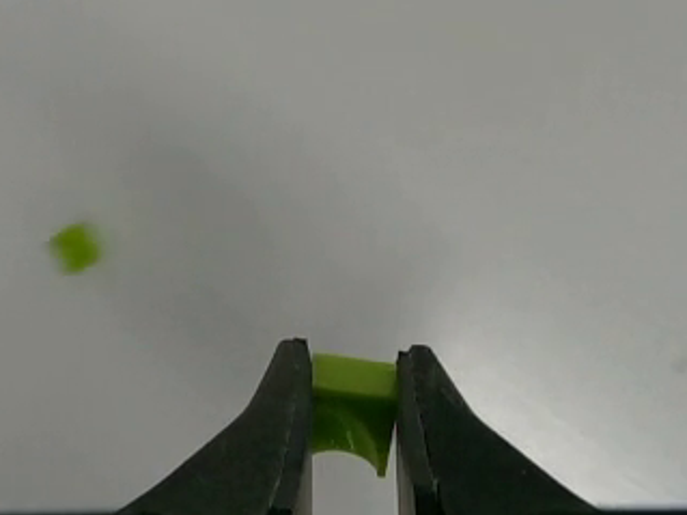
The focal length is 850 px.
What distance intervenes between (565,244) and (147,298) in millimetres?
175

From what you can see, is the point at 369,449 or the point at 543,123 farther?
the point at 543,123

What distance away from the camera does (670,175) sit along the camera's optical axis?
349mm

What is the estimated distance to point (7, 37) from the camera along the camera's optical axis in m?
0.365

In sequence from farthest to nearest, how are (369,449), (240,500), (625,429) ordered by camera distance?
(625,429), (369,449), (240,500)

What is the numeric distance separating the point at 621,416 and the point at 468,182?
0.115 meters

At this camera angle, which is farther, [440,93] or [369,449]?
[440,93]

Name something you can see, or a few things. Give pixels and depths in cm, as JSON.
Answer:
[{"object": "tiny yellow-green held brick", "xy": [354, 386], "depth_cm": 14.3}]

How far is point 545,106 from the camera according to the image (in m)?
0.354

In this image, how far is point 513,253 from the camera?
13.80 inches

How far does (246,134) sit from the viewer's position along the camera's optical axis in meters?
0.358

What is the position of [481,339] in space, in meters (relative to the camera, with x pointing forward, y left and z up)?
(0.349, -0.057, -0.034)

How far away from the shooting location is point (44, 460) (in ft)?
1.158

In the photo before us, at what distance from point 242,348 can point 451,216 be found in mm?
102

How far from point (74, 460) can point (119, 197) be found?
0.110 m

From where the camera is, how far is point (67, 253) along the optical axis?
358mm

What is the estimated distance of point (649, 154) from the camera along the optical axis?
1.149 feet

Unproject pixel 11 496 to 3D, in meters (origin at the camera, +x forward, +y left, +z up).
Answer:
(0.352, 0.135, -0.098)
